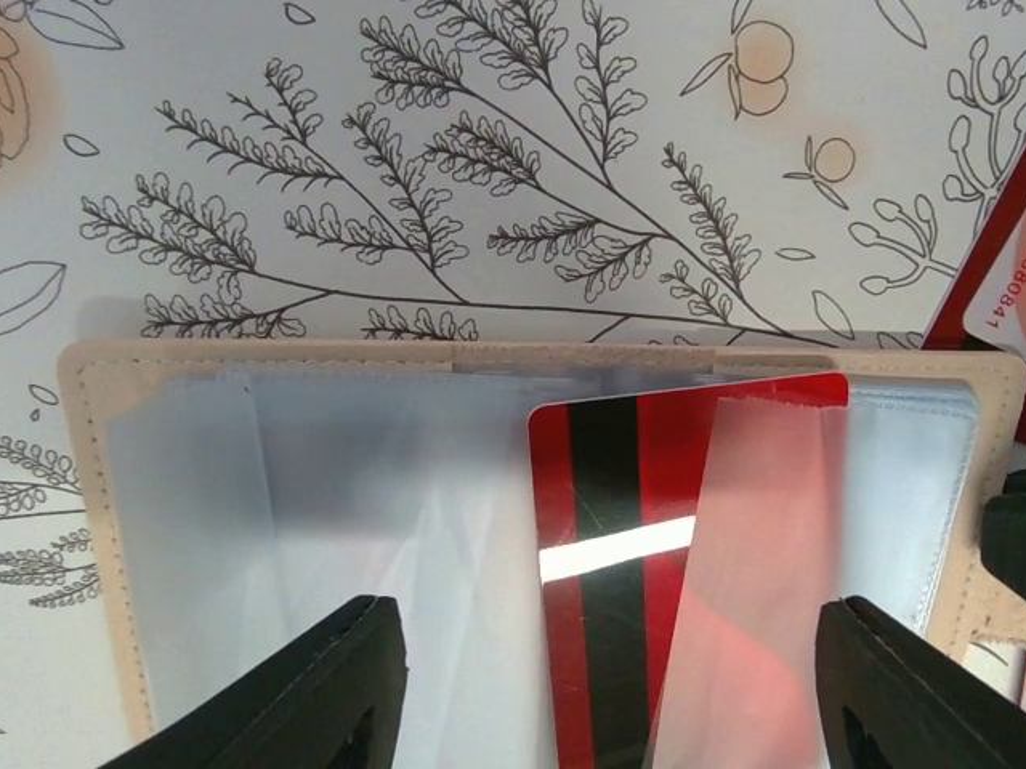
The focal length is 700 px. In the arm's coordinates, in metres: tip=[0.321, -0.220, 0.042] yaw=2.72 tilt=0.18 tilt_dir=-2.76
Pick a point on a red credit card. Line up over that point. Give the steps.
Red credit card: at (619, 447)
Where the gripper would land: (595, 539)
Offset right in the picture ~ 0.004 m
Offset up in the picture ~ 0.017 m
Picture right, in the arm's axes = (cos(yaw), sin(yaw)) = (cos(2.72), sin(2.72)) = (-0.912, 0.409)
Picture up, in the arm's axes = (-sin(yaw), cos(yaw)) = (-0.409, -0.912)
Move = offset right * picture right + offset up * picture up = 0.004 * (-0.912, 0.409) + 0.017 * (-0.409, -0.912) = (-0.011, -0.014) m
Target = tip + move = (0.321, -0.220) + (-0.011, -0.014) = (0.310, -0.234) m
Length of the move = sqrt((-0.011)**2 + (-0.014)**2) = 0.018 m
Lined up before moving (within 0.02 m)? 0.018 < 0.02, so yes
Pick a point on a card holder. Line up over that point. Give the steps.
Card holder: at (302, 465)
Where the gripper would land: (595, 539)
Offset right in the picture ~ -0.049 m
Offset up in the picture ~ 0.014 m
Picture right, in the arm's axes = (cos(yaw), sin(yaw)) = (cos(2.72), sin(2.72)) = (-0.912, 0.409)
Picture up, in the arm's axes = (-sin(yaw), cos(yaw)) = (-0.409, -0.912)
Move = offset right * picture right + offset up * picture up = -0.049 * (-0.912, 0.409) + 0.014 * (-0.409, -0.912) = (0.039, -0.033) m
Target = tip + move = (0.321, -0.220) + (0.039, -0.033) = (0.360, -0.253) m
Length of the move = sqrt(0.039**2 + (-0.033)**2) = 0.051 m
Lined up before moving (within 0.02 m)? 0.051 >= 0.02, so no
